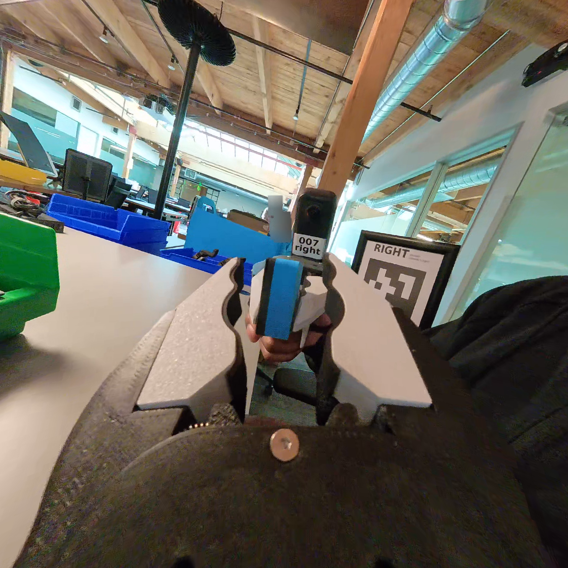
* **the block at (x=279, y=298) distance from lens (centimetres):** 14.9
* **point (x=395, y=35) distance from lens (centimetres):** 149.1
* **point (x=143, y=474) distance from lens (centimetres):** 4.6
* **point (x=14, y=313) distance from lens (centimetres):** 19.0
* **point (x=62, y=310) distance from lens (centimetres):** 27.7
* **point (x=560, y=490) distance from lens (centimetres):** 16.4
